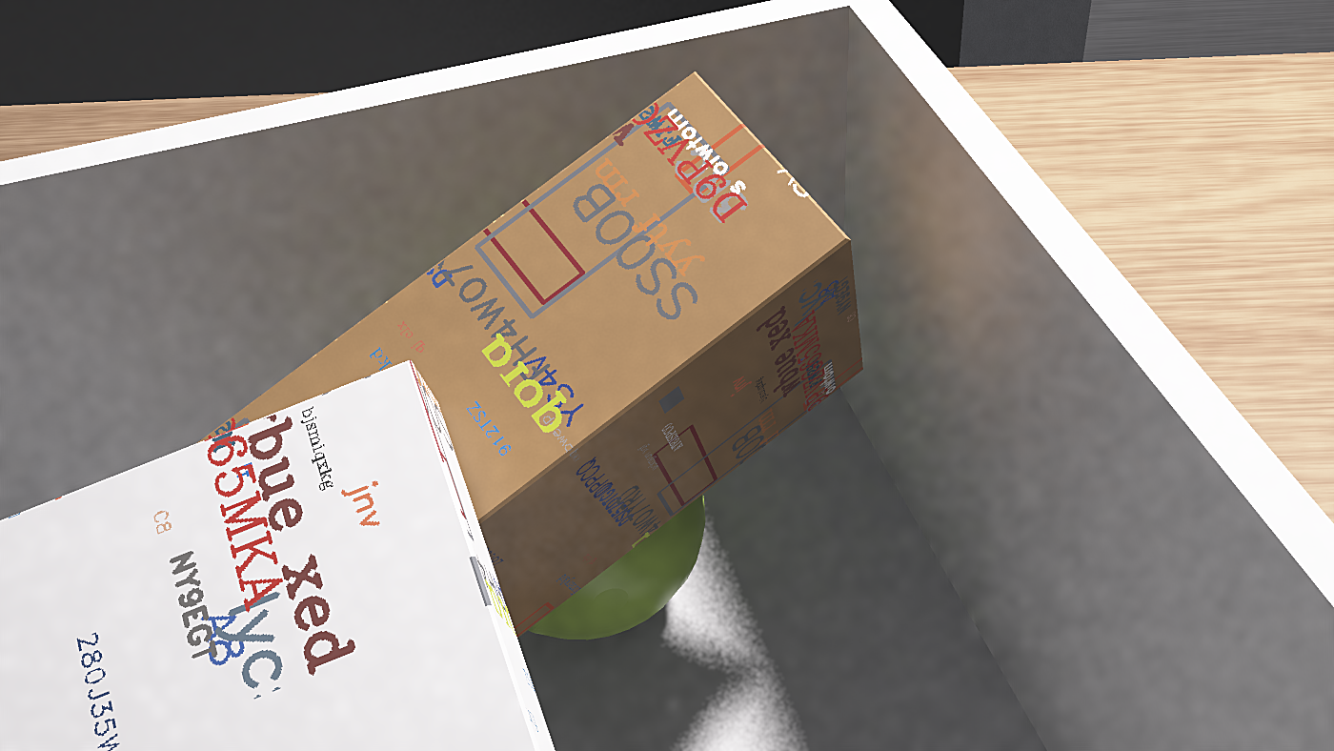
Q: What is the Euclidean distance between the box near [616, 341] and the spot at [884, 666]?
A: around 184 mm
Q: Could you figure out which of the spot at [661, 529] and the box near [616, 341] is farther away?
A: the spot at [661, 529]
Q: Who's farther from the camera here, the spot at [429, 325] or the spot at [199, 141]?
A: the spot at [199, 141]
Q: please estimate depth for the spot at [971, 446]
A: around 461 mm
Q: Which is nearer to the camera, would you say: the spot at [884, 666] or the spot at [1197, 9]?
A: the spot at [884, 666]
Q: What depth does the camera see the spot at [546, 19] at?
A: around 2145 mm
